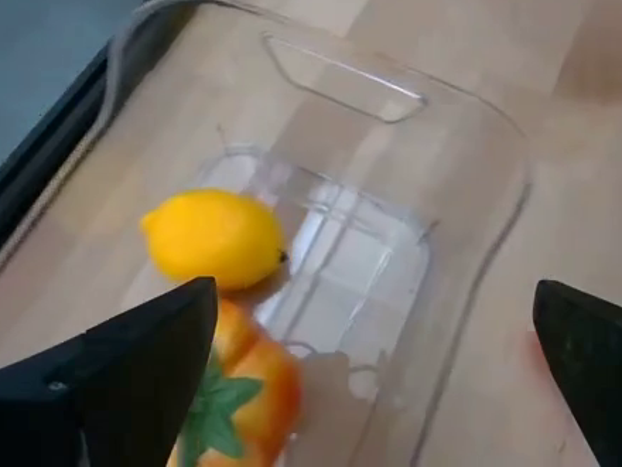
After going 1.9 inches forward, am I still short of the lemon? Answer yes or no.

Yes.

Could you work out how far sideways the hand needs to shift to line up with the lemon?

Left: 2.7 inches.

